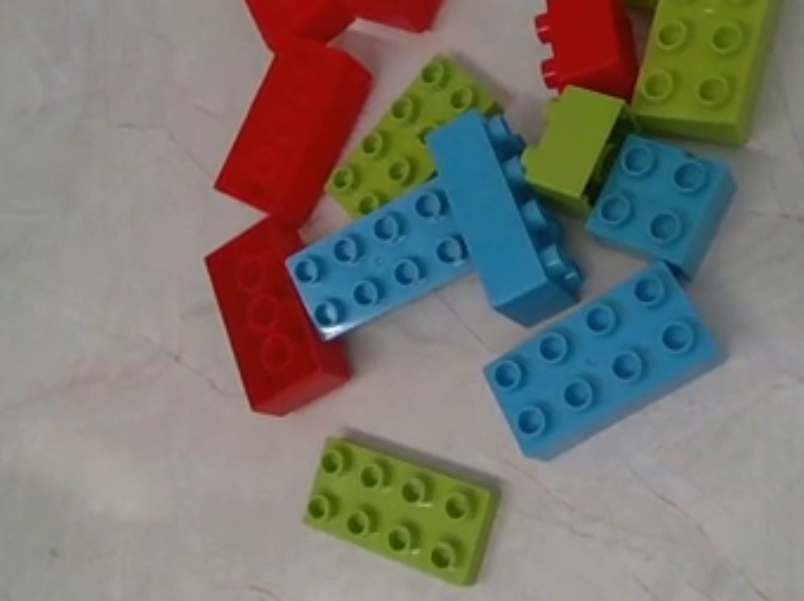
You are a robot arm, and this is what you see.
Which of the lime eight-stud brick at (x=409, y=512) or the blue lego at (x=640, y=342) leaves more empty space between itself and the top of the image? the lime eight-stud brick
On which side should I place a label so it stays clear of the blue lego at (x=640, y=342), left or right? left
Trimming the image from the top edge downward, which of the blue lego at (x=640, y=342) or the lime eight-stud brick at (x=409, y=512) stays visible longer? the lime eight-stud brick
In pixel coordinates, is x of the blue lego at (x=640, y=342) minus x of the lime eight-stud brick at (x=409, y=512) positive or negative? positive
